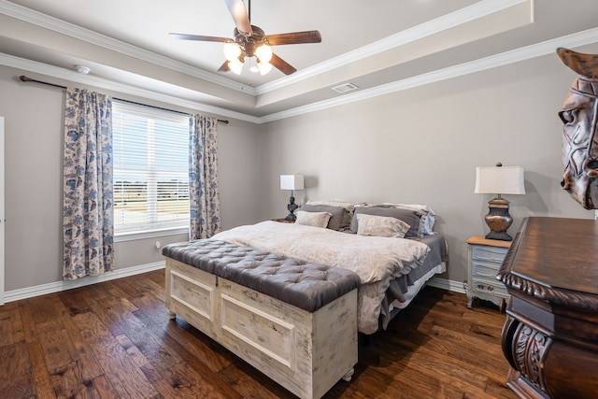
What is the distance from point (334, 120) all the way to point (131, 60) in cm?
287

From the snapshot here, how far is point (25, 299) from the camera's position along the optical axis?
304 centimetres

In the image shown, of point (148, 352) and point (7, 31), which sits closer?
point (148, 352)

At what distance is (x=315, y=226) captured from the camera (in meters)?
3.65

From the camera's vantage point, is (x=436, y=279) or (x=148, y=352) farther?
(x=436, y=279)

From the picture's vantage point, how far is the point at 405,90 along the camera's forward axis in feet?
11.9

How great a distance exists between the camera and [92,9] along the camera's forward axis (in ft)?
8.66

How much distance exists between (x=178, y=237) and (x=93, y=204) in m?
1.32

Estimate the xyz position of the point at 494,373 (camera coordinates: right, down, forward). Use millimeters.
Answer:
(1317, 1169, 1839)

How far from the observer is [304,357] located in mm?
1538

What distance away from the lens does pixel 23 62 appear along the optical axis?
119 inches

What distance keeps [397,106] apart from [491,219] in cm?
182

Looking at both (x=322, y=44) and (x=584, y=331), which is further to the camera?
(x=322, y=44)

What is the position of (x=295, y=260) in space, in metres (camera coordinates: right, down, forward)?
(-0.03, 0.48, 2.18)

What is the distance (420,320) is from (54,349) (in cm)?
308

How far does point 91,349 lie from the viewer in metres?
2.13

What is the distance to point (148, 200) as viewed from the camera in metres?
4.11

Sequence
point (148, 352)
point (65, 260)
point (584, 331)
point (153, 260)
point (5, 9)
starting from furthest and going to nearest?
point (153, 260) > point (65, 260) > point (5, 9) > point (148, 352) > point (584, 331)

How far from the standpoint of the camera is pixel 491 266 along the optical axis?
2.69m

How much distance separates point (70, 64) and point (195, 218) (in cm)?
248

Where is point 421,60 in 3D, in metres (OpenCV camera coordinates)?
(1.36, -1.54, 3.03)

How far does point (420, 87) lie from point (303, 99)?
1734 mm

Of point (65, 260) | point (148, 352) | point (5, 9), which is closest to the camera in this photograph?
point (148, 352)
